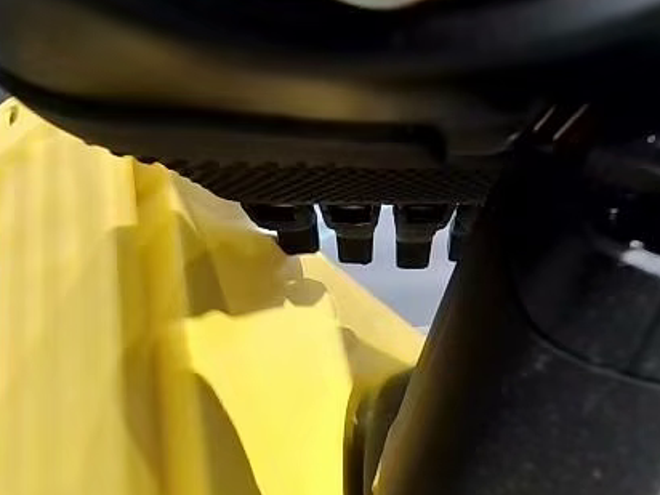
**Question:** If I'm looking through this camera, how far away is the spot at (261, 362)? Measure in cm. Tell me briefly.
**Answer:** The spot at (261, 362) sits 12.3 cm from the camera.

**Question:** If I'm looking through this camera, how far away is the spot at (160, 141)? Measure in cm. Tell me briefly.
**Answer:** The spot at (160, 141) sits 6.5 cm from the camera.

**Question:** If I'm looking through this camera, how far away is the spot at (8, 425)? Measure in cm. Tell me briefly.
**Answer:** The spot at (8, 425) sits 10.7 cm from the camera.

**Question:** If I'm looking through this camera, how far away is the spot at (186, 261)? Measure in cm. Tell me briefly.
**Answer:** The spot at (186, 261) sits 12.2 cm from the camera.

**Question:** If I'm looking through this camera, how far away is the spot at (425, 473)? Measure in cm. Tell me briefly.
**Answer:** The spot at (425, 473) sits 6.7 cm from the camera.

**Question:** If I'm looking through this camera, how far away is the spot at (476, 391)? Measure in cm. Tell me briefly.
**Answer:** The spot at (476, 391) sits 6.1 cm from the camera.

